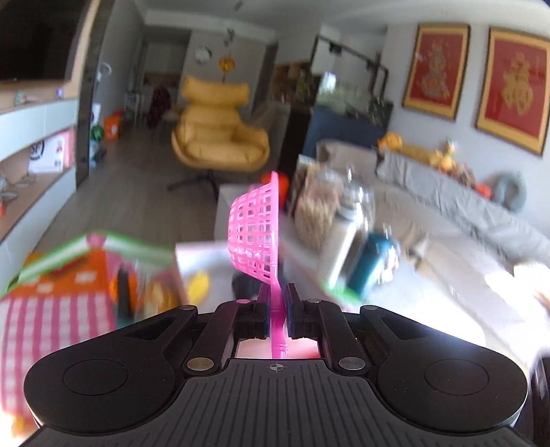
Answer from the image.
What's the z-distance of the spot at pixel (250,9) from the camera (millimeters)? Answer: About 3334 millimeters.
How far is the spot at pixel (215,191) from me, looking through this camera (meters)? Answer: About 2.068 meters.
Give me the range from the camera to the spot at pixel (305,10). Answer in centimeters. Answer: About 289.6 centimeters.
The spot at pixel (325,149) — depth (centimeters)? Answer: About 211.2 centimeters.
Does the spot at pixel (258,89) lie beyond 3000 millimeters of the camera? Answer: Yes.
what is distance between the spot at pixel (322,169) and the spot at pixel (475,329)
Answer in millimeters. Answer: About 769 millimeters.
